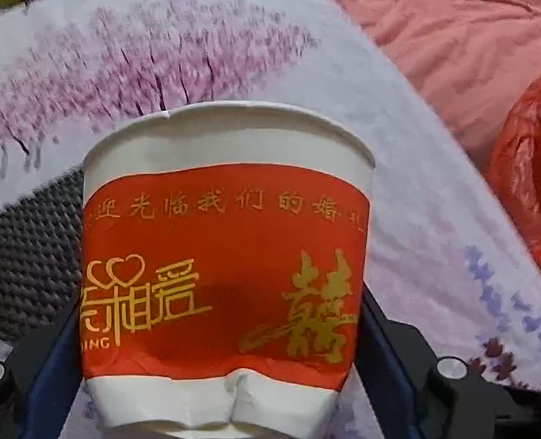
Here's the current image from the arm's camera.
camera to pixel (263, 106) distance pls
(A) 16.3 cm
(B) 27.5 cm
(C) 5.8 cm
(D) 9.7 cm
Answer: (D) 9.7 cm
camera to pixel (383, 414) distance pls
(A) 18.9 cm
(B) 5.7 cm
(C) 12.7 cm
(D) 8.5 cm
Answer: (D) 8.5 cm
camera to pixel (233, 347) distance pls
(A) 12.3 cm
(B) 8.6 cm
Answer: (B) 8.6 cm
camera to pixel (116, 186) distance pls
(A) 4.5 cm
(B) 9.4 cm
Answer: (B) 9.4 cm
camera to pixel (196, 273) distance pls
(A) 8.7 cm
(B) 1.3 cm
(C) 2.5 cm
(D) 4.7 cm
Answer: (A) 8.7 cm
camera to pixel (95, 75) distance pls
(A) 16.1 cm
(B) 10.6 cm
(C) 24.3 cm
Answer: (C) 24.3 cm
